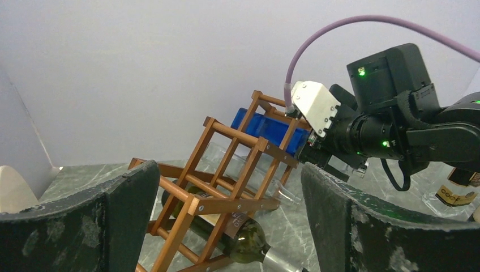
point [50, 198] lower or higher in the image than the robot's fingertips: lower
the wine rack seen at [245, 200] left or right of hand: right
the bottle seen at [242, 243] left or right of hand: right
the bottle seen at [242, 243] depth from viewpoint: 0.390 m
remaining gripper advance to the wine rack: 0.095 m
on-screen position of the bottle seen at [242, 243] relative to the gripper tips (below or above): below
